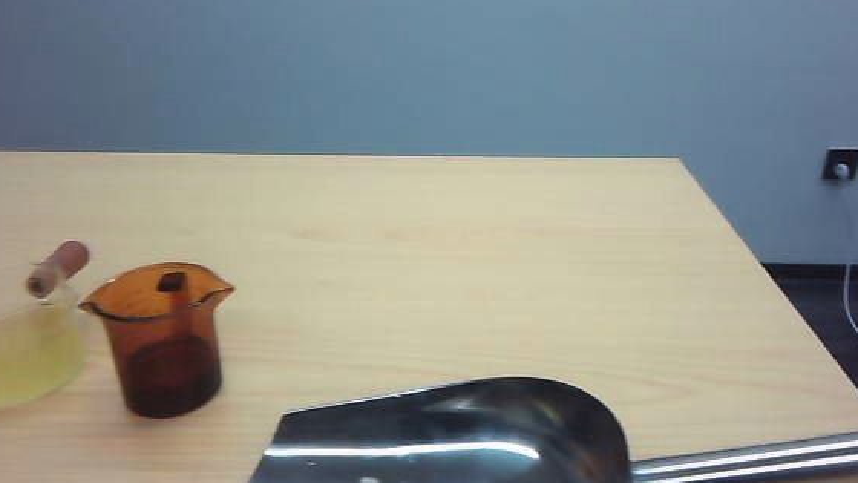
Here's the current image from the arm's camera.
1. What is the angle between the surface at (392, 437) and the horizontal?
About 39°
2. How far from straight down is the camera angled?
About 64°
